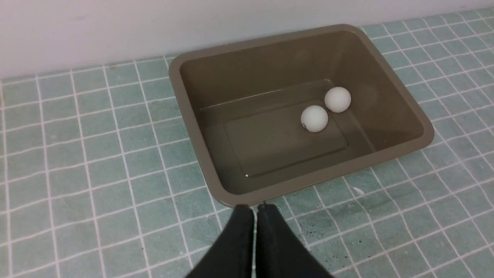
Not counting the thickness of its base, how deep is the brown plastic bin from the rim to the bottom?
around 10 cm
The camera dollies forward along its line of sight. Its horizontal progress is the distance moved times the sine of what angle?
around 34 degrees
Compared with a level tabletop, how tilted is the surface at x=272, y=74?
around 85 degrees
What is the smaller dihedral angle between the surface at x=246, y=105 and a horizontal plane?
around 2 degrees
